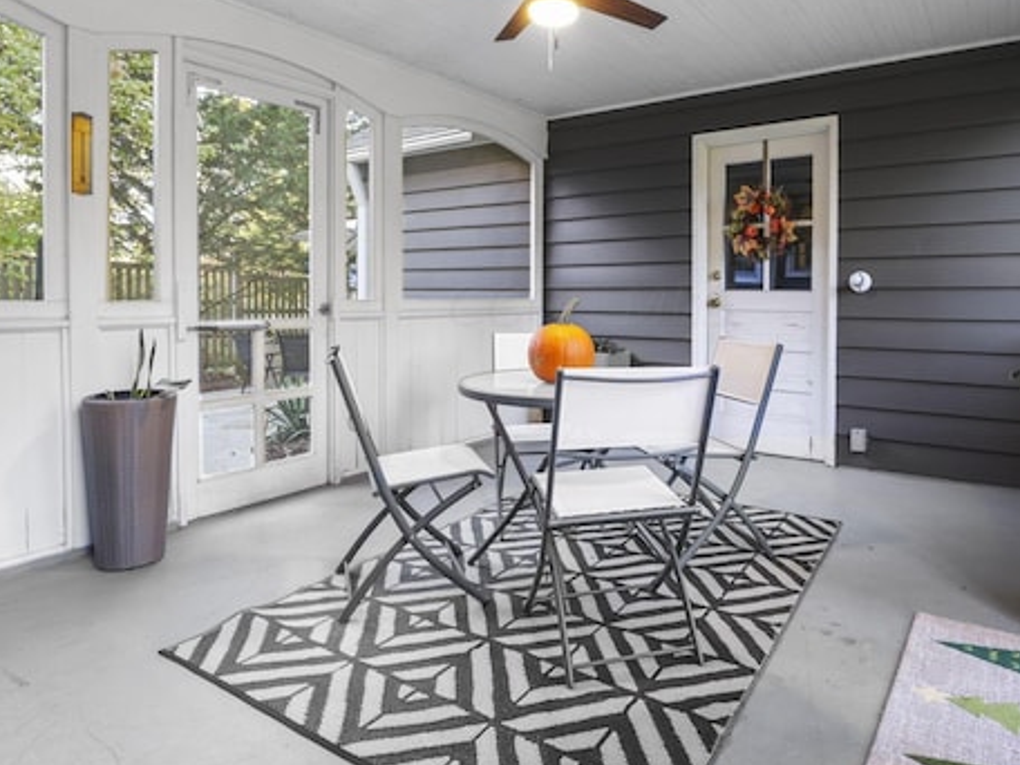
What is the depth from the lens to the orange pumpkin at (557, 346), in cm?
276.6
